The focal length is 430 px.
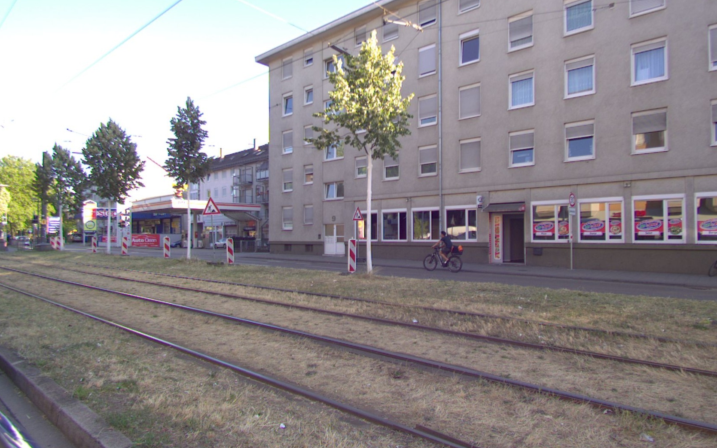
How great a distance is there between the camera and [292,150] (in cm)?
3061

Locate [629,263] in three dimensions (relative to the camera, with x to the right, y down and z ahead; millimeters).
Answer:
(10892, 1523, 17209)

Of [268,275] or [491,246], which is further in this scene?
[491,246]

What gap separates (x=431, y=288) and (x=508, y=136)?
41.3 feet

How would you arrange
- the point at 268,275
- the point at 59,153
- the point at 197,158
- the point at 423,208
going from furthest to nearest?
the point at 59,153, the point at 423,208, the point at 197,158, the point at 268,275

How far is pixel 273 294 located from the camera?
413 inches

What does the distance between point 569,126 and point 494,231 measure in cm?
564

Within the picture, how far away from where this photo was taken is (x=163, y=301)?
9.34 metres

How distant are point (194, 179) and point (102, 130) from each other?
36.4 feet

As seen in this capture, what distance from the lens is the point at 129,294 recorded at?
1044cm

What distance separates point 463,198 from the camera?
72.0 feet

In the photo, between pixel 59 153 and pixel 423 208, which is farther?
pixel 59 153

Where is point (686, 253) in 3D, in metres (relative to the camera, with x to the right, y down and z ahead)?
(12.31, 1.07, 16.02)

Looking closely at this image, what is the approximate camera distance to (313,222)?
2913 cm

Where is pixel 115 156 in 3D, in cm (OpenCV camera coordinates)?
(-1477, -402, 2614)

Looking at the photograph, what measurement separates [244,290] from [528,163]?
14602mm

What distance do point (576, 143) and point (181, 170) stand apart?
20131mm

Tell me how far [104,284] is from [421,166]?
16.3 m

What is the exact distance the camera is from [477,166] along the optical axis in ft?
70.8

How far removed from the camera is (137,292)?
11.1 meters

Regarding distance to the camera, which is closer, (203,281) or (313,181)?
(203,281)

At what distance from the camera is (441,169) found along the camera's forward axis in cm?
2272

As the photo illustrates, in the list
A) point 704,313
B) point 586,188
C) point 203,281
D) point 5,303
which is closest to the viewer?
point 704,313
